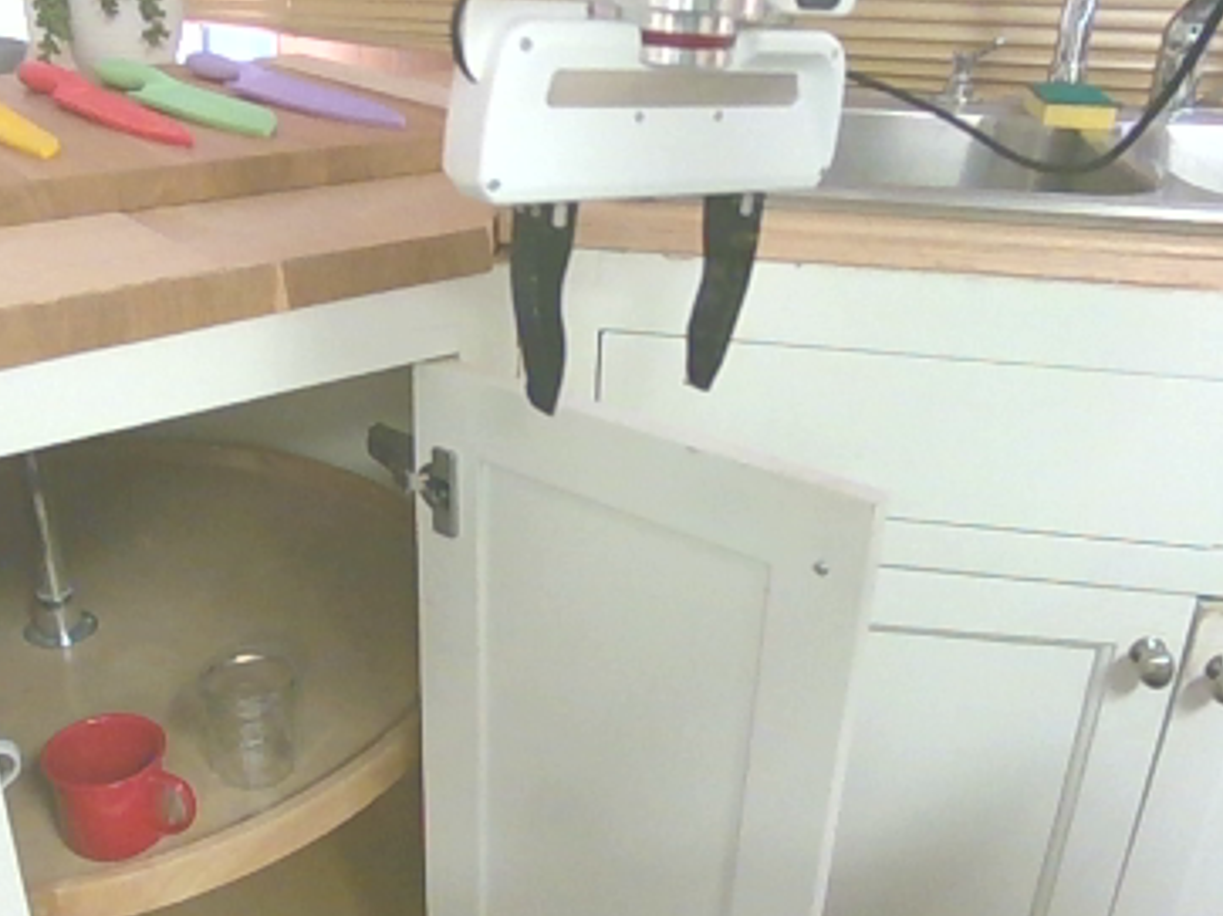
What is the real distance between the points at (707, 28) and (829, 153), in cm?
10.8
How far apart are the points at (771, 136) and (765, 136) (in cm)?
0.4
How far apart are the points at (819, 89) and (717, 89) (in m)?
0.058
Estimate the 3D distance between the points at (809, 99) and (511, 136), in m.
0.163
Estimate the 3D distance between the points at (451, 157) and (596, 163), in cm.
6.2
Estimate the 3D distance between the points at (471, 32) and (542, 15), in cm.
2.9
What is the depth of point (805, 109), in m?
0.612
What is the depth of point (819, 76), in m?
0.606
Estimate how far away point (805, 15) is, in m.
0.572
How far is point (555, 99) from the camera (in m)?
0.540
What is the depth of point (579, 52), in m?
0.535
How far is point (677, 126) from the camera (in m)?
0.576
